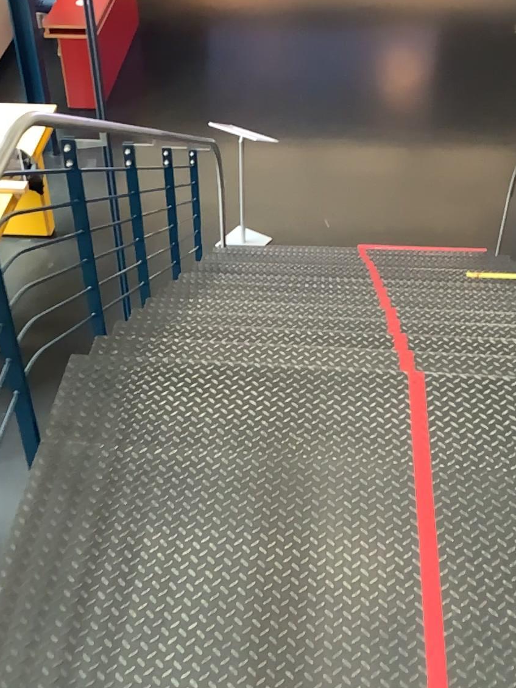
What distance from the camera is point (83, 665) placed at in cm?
237

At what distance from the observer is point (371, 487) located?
2.77 metres

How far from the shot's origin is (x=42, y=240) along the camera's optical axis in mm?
2937

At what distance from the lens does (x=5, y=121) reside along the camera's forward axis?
2.44 metres

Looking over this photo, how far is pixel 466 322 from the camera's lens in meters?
4.02

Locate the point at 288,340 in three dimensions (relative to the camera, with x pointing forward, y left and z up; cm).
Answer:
(345, -11, 1)

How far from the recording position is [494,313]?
4256mm

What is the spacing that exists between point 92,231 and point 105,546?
1428 mm

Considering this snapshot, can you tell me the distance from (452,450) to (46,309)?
1.34m

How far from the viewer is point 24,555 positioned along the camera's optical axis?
2.59m

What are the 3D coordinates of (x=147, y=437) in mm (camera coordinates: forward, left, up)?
(2924, 334, -280)

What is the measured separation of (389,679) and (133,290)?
2.42 m

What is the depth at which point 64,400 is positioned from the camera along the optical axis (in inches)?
122

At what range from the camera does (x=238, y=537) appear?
8.70 feet

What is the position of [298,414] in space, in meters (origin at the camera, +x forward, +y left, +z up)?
(2.99, -0.12, -0.21)
